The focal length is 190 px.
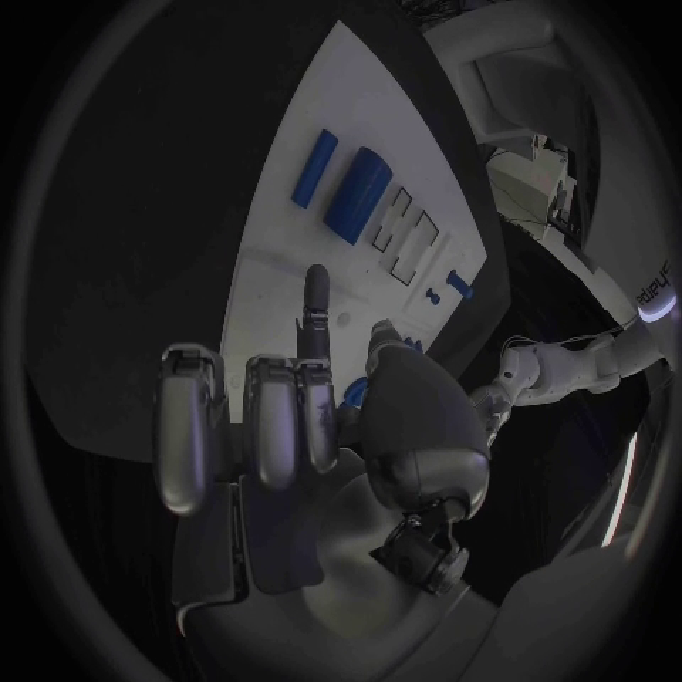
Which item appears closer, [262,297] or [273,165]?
[273,165]

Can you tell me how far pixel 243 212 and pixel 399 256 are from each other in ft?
0.531

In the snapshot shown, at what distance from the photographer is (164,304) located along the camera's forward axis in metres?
0.138

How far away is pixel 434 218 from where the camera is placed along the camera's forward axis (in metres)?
0.207

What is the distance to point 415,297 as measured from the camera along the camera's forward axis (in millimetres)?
269

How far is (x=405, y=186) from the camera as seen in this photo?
0.172 metres

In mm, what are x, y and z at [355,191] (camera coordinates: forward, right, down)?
(132, 15, -94)

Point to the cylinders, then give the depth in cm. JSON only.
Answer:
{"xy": [355, 193], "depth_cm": 13.3}

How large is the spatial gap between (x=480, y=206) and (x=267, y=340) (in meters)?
0.360

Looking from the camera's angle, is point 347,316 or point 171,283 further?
point 347,316

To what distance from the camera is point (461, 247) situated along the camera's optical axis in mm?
259

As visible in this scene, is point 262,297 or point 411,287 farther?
point 411,287

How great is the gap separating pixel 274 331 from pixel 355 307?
100 millimetres

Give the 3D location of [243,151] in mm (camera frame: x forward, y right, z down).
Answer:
(107, -70, -114)

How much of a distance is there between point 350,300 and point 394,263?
0.203ft

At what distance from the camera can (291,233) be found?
0.157m

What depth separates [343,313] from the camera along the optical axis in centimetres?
23.2

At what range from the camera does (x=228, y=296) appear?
0.166 m
